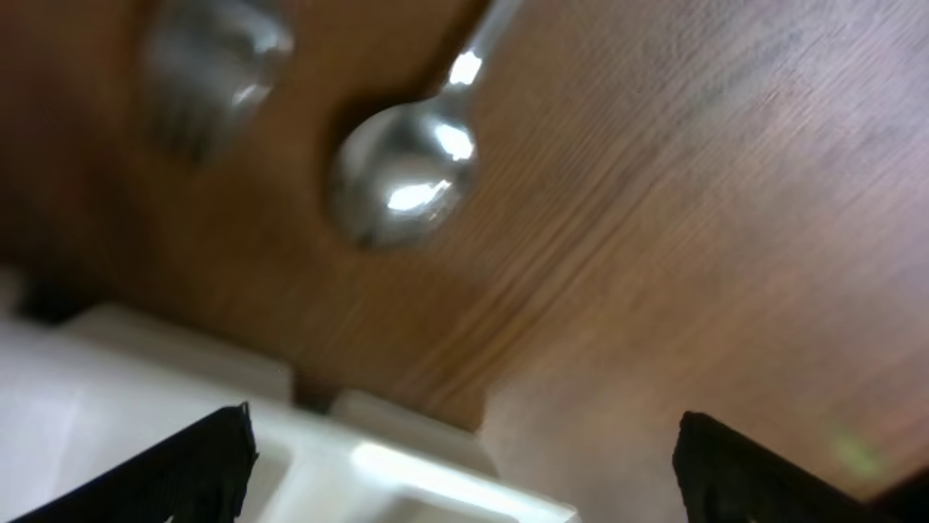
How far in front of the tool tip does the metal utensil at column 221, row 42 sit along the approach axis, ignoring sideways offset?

~0.069 m

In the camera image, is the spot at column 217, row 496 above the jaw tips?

no

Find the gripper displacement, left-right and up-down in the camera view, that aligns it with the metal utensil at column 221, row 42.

0.066 m to the left / 0.072 m up

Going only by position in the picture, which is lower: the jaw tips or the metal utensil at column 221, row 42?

the jaw tips

